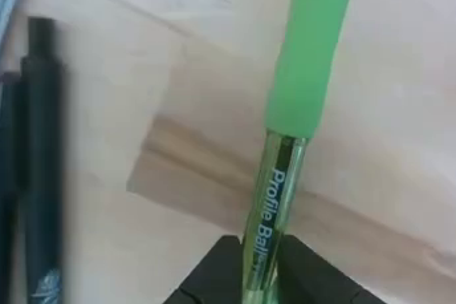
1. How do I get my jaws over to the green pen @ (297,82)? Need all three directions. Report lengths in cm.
0.7 cm to the right, 4.3 cm up and 0.7 cm back, gripper frame.
